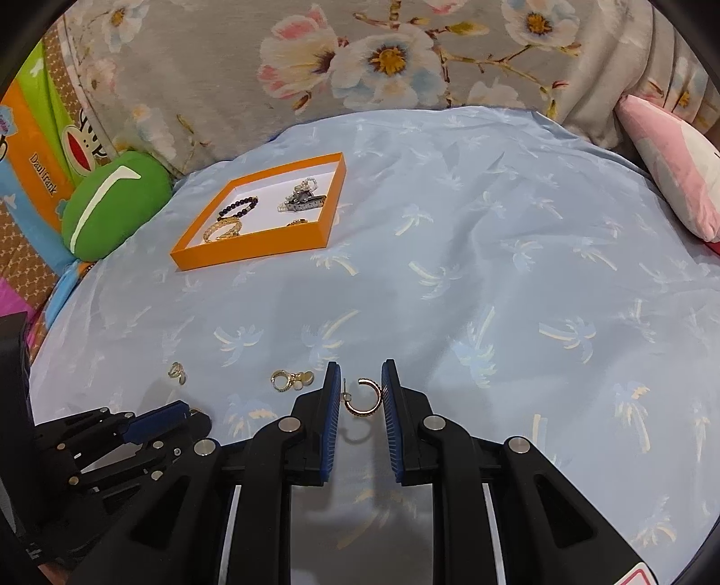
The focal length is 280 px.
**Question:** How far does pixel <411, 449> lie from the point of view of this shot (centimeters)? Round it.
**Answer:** 7cm

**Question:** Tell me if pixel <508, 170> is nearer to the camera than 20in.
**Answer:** yep

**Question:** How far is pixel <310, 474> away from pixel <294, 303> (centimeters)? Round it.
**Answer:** 18cm

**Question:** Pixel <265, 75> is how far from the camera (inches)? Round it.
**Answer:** 16in

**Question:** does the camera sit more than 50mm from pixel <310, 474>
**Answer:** yep

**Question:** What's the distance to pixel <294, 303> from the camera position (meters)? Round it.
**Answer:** 0.23m

